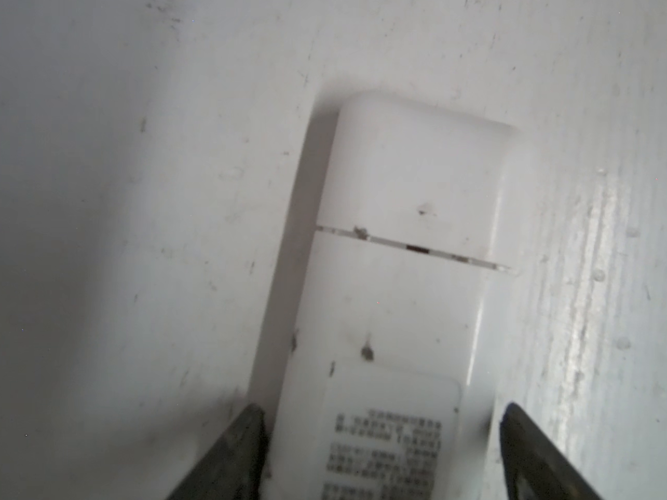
Depth to point (518, 285), please. Measure in mm.
98
Depth-wise, point (45, 210) or point (304, 491): which comes first?
point (304, 491)
Please report the distance between the lens and point (244, 433). Measure in mm.
90
Give me the depth of point (229, 146). Measure in mm.
104
